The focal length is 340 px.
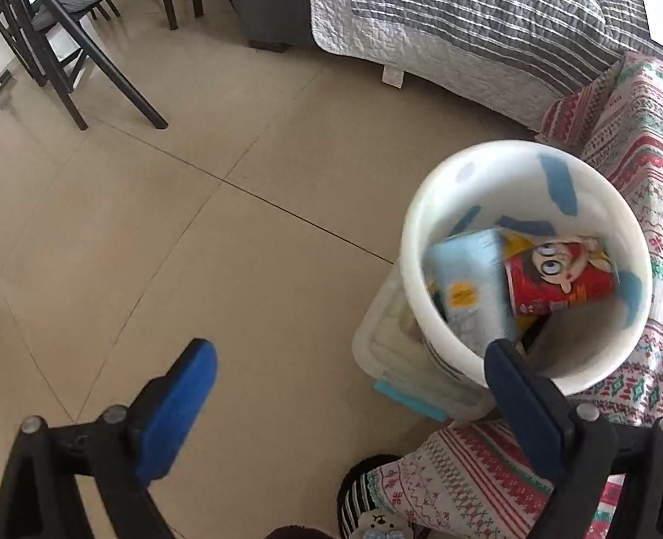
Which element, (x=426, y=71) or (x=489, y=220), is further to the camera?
(x=426, y=71)

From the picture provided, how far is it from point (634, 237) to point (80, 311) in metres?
0.83

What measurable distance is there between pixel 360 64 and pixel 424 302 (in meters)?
0.70

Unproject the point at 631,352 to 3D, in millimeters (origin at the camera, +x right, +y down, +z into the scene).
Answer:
(194, 59, 149)

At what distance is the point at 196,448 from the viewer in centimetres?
44.6

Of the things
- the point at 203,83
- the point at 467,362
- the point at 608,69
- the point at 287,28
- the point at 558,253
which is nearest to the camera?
the point at 467,362

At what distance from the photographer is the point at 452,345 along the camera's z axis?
17.3 cm

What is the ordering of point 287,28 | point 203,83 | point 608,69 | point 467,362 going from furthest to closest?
point 203,83 → point 287,28 → point 608,69 → point 467,362

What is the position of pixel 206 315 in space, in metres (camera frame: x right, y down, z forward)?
(-0.202, 0.076, 0.519)

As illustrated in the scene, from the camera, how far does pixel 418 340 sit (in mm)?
344

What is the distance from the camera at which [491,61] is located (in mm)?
434

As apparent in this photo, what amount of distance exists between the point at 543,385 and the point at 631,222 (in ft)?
0.65

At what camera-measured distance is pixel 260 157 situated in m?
0.62

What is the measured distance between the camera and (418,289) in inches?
7.48

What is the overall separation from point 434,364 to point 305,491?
27.9 cm

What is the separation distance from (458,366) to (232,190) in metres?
0.54

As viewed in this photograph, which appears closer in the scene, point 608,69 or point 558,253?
point 558,253

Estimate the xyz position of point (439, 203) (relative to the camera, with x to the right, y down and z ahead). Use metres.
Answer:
(0.077, -0.047, 0.229)

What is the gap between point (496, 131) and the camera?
576 mm

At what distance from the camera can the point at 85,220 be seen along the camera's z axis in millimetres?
628

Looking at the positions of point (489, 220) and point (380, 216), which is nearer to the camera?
point (489, 220)

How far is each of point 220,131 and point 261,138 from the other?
108 mm

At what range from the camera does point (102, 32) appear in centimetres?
109.8
